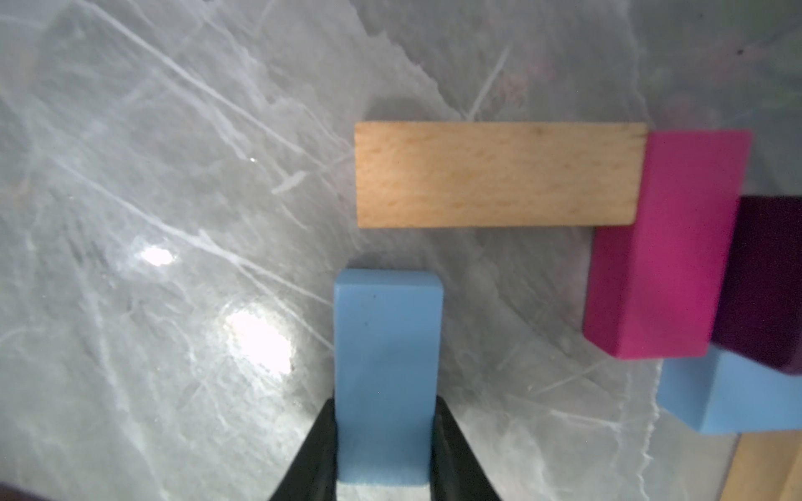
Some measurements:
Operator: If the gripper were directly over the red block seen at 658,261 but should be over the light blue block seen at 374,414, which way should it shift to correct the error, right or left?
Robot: left
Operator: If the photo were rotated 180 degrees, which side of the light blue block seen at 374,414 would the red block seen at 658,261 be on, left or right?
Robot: left
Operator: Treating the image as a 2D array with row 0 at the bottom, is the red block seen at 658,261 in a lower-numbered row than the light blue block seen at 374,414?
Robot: no
